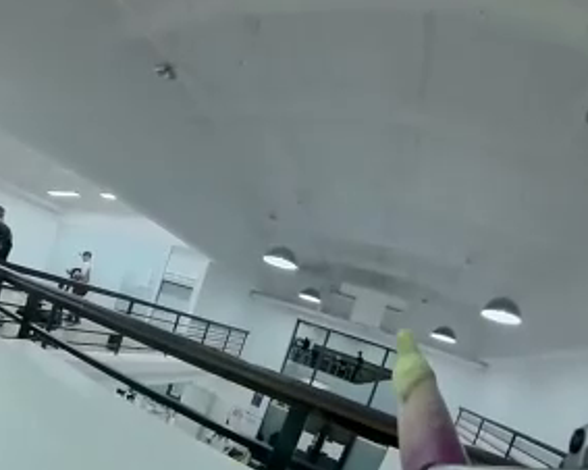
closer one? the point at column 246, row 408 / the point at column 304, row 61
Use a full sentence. Comparing the point at column 246, row 408 and the point at column 304, row 61, the smaller distance from the camera belongs to the point at column 304, row 61.
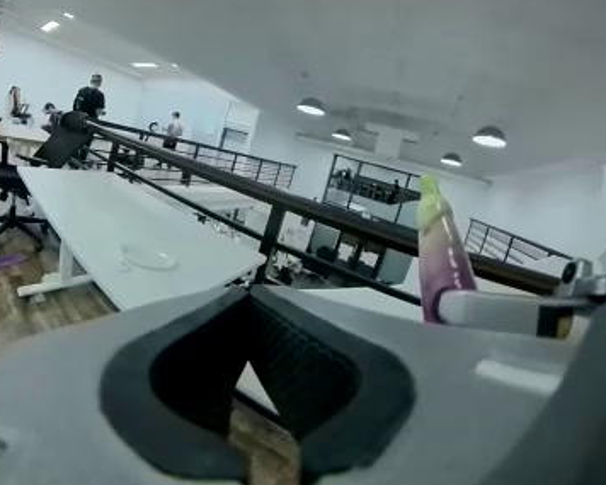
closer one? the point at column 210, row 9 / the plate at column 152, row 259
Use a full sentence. Comparing the point at column 210, row 9 and the plate at column 152, row 259, the smaller distance from the camera belongs to the plate at column 152, row 259.
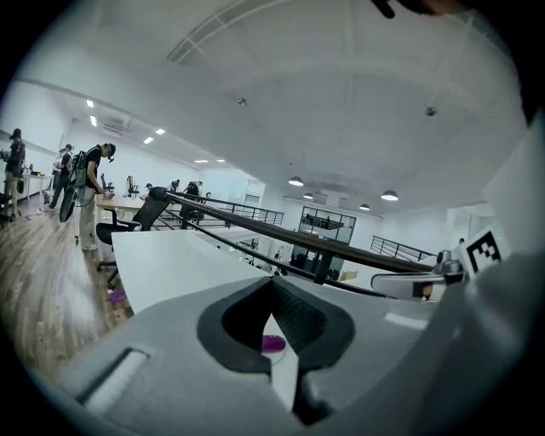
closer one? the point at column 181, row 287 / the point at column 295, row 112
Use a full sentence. Comparing the point at column 181, row 287 and the point at column 295, row 112, the smaller distance from the camera belongs to the point at column 181, row 287.
